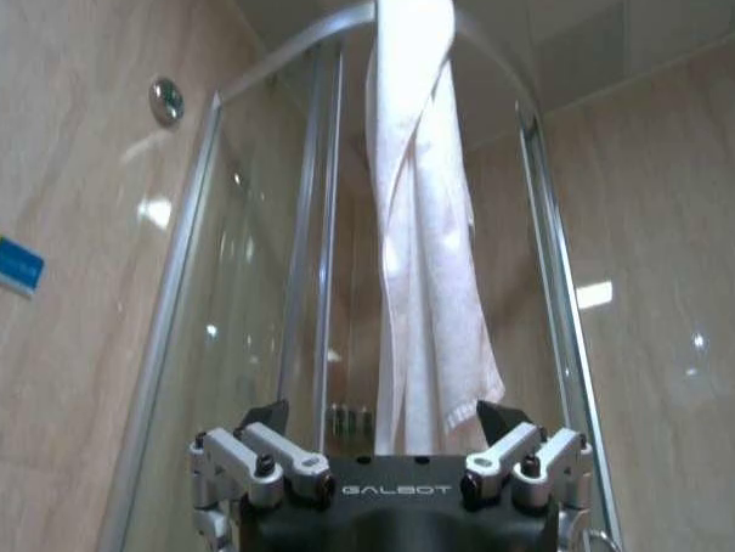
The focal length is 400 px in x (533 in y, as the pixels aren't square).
measured depth of pixel (555,310) = 85.3 centimetres
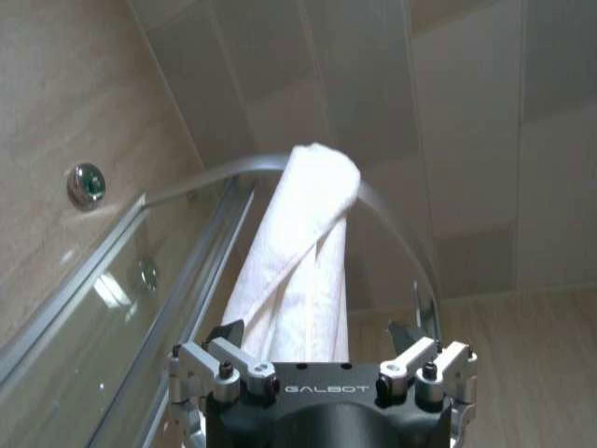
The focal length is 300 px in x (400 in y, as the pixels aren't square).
measured depth of pixel (144,97) = 104.5 centimetres
